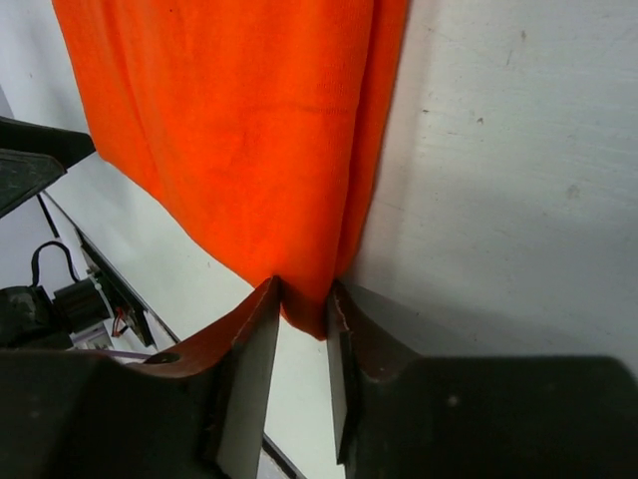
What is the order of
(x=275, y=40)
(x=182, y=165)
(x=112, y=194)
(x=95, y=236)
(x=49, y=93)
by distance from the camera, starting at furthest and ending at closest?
(x=95, y=236)
(x=49, y=93)
(x=112, y=194)
(x=182, y=165)
(x=275, y=40)

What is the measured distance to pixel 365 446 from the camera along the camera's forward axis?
6.2 cm

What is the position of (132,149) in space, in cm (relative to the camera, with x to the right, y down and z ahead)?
(-10.7, -5.5, 22.1)

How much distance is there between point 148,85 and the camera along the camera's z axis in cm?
16.8

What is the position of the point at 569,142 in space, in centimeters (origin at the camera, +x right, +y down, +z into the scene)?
(4.8, -2.0, 7.3)

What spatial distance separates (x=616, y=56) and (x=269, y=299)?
0.333ft

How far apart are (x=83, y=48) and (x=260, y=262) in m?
0.167

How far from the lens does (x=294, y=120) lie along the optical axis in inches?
4.39

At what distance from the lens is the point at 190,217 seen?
0.606ft

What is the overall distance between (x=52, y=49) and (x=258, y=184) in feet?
0.931

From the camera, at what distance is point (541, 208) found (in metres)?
0.082

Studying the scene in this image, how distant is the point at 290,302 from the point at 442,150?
8.3cm

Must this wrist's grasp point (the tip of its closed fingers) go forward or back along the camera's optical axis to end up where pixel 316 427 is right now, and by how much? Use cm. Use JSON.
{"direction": "forward", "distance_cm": 6.3}

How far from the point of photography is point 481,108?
0.083m

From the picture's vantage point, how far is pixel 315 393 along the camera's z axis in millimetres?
197

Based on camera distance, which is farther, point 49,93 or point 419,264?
point 49,93

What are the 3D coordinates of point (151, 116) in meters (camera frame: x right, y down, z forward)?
(-0.077, -0.059, 0.178)

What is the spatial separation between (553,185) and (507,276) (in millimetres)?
25

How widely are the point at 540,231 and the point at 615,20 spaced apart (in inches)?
1.55

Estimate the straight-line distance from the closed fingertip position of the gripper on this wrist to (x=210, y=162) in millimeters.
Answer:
62

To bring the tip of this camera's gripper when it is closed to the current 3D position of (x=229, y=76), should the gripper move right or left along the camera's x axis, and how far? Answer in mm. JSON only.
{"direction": "left", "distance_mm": 23}

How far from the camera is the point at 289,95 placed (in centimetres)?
10.9

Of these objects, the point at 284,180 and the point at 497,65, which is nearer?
the point at 497,65

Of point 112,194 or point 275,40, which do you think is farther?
point 112,194

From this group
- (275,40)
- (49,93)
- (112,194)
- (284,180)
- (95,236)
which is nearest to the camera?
(275,40)

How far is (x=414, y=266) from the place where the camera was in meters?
0.115

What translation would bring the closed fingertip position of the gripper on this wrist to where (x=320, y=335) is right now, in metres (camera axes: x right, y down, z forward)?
(0.007, 0.019, 0.005)
